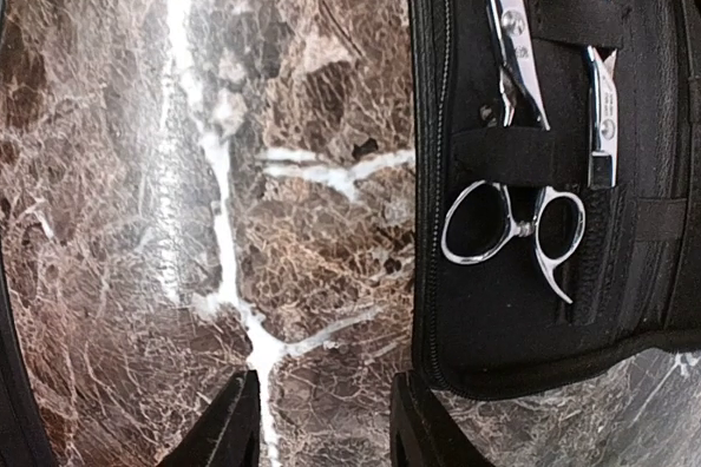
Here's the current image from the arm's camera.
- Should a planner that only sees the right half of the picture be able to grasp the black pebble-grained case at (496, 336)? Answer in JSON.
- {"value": "yes"}
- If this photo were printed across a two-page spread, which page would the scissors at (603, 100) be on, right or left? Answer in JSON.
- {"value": "right"}
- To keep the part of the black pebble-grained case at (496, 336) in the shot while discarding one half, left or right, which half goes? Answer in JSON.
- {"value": "left"}
